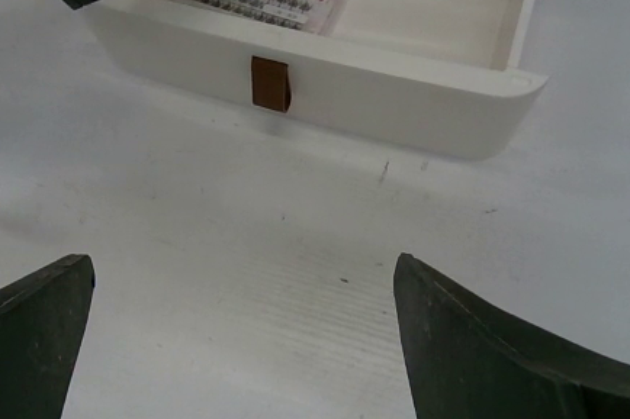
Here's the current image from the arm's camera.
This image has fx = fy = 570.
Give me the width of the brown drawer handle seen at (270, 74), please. About 2.2 cm, judging by the image.
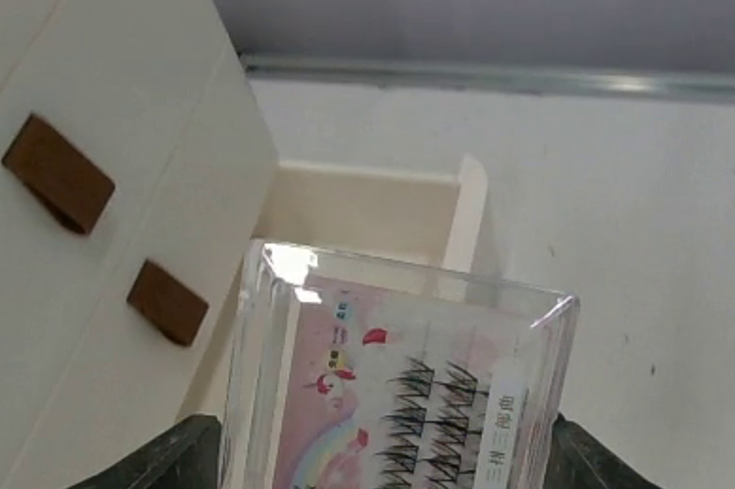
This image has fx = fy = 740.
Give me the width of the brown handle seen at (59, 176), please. About 2.1 cm, judging by the image.
